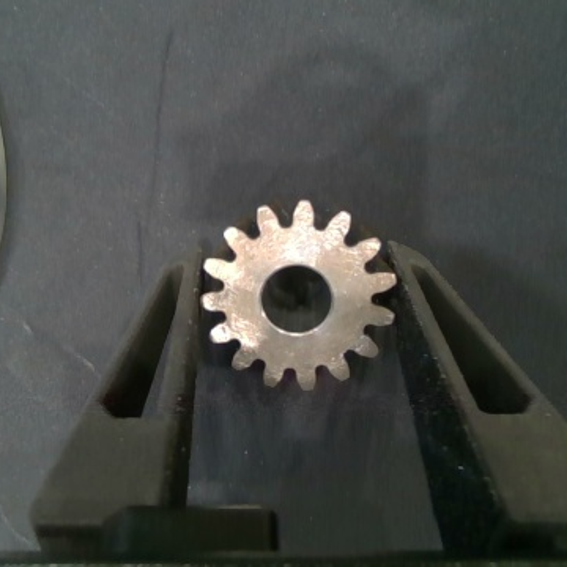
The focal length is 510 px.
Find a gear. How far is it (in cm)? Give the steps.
Location: (289, 246)
Edges: (292, 369), (305, 200)
Apparent span = √((305 − 292)² + (369 − 200)²) = 169 px
True span ≈ 3.9 cm
Depth = focal length × true span / apparent span = 510 × 3.9 / 169 = 11.8 cm
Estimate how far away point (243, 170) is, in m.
0.128
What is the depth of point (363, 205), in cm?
12.6
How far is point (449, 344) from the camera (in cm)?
9.9
